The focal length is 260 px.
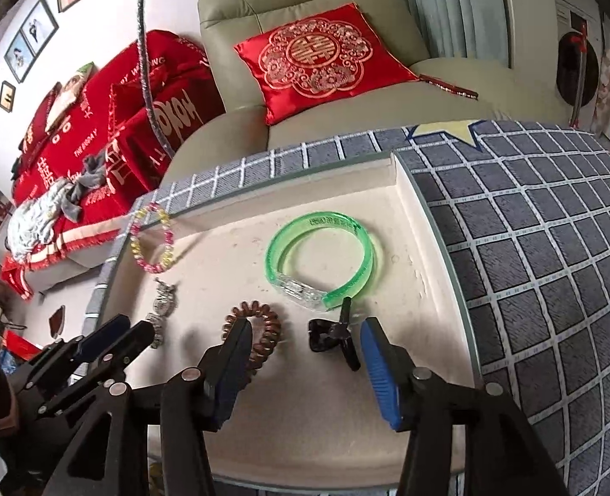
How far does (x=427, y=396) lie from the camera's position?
6.2 cm

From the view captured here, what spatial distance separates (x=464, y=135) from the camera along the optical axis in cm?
22.8

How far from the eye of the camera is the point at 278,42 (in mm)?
569

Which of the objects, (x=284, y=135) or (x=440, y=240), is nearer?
(x=440, y=240)

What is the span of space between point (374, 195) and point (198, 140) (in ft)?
1.728

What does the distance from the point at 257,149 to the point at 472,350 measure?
53.8cm

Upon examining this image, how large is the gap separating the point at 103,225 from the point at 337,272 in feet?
3.451

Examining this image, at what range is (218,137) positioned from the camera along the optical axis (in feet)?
1.806

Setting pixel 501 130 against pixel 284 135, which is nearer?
pixel 501 130

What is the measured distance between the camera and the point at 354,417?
0.392ft

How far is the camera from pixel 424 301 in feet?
0.482

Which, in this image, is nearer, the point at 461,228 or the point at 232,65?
the point at 461,228

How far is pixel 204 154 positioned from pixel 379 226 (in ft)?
1.475

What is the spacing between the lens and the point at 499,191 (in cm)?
17.5

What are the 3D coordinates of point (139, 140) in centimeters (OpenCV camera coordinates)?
(-48.1, -32.0, 59.9)

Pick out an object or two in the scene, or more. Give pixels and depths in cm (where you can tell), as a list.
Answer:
- black hair clip [333,338]: 13.6 cm
- green bangle [320,262]
- brown coil hair tie [257,330]
- cream tray [433,274]: 14.6 cm

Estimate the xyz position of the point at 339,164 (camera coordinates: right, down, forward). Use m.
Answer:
(0.028, -0.067, 0.198)

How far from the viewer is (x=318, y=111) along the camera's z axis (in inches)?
21.89
